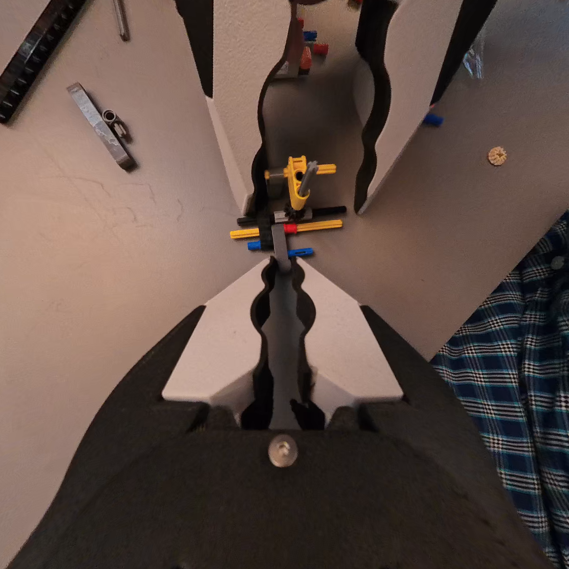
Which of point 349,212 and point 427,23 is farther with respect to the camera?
point 349,212

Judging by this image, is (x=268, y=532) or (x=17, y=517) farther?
(x=17, y=517)

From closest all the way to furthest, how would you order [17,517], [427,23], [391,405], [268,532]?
[268,532] → [391,405] → [427,23] → [17,517]

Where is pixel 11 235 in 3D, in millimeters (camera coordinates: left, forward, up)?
(158, 138, 28)

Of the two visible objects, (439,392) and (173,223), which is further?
(173,223)

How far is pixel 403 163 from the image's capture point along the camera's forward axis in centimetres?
16.8

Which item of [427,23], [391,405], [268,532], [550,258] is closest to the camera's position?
[268,532]

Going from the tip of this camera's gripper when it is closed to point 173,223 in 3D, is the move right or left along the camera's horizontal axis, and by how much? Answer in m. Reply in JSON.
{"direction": "left", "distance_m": 0.070}

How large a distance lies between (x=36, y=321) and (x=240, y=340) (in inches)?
5.54

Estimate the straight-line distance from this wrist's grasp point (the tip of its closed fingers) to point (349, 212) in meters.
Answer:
0.056

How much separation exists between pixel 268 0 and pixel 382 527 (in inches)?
5.36

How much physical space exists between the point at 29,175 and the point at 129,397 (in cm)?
16.4

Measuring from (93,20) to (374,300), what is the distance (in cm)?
25.2

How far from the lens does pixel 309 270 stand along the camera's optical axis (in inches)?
4.58

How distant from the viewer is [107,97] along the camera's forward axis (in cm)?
14.8

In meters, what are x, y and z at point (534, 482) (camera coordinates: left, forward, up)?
(-0.153, 0.146, -0.121)

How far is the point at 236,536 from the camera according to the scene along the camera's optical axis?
1.53 inches

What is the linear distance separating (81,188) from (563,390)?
12.02 inches

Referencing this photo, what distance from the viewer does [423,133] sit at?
0.170 metres

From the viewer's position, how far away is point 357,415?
6.1cm

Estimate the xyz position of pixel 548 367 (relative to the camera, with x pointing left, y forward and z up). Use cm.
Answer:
(-16.6, 15.0, -5.2)

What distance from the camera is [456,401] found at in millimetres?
62

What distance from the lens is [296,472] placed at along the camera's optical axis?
46 millimetres

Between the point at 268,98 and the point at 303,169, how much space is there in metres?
0.081

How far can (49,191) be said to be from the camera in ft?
0.465

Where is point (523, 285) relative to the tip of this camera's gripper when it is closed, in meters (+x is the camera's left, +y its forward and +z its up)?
(-0.190, 0.038, -0.016)

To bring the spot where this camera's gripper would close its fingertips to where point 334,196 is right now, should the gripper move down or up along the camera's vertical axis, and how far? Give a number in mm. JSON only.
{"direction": "up", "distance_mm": 44}
